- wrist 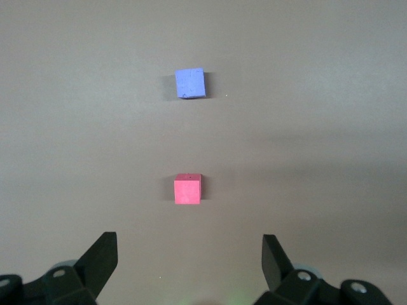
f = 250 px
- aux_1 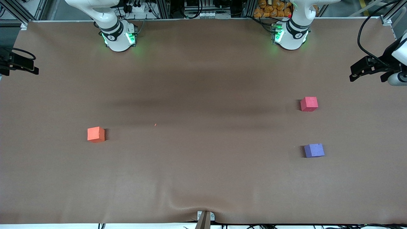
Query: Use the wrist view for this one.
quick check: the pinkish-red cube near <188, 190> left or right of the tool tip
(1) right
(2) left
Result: (2)
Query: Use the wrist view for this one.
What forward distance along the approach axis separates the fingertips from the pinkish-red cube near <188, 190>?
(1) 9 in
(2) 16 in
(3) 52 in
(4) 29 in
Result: (2)
